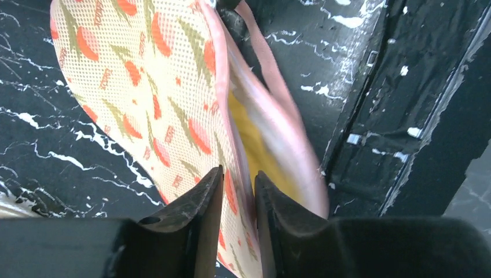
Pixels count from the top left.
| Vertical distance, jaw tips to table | 11.5 cm |
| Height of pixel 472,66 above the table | 0.0 cm |
